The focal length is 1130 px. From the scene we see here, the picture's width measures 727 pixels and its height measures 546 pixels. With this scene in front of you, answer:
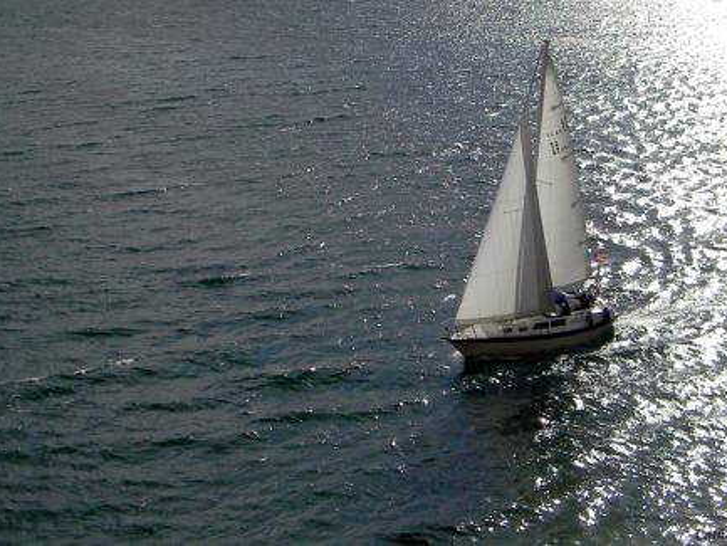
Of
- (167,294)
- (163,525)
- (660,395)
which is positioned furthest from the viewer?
(167,294)

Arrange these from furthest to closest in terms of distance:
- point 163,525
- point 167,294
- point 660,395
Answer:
point 167,294
point 660,395
point 163,525

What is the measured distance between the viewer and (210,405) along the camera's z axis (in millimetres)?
65056

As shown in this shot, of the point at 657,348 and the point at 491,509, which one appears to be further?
the point at 657,348

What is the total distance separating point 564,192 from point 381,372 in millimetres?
16053

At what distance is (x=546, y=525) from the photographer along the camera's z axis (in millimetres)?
54913

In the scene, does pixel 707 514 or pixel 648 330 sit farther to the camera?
pixel 648 330

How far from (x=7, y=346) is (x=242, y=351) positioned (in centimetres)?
1467

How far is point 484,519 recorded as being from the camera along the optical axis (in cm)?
5535

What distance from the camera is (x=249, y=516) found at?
5543 cm

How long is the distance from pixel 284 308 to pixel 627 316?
73.4 ft

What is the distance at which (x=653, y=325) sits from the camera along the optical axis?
237 ft

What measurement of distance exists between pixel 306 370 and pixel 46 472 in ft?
54.2

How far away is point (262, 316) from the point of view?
74.2m

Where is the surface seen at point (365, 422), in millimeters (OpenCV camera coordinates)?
(94, 8367, 63375)

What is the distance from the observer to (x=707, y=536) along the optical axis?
53606 mm

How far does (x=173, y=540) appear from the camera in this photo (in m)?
53.9

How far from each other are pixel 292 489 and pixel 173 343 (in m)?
17.5

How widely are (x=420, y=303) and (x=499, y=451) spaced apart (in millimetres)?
17360

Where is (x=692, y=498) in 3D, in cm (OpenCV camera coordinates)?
(1642, 1122, 5648)

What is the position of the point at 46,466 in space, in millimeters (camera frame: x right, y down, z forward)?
(-16662, 10139, 59425)

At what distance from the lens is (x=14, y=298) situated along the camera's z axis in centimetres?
7661

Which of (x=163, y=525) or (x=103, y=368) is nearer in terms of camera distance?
(x=163, y=525)
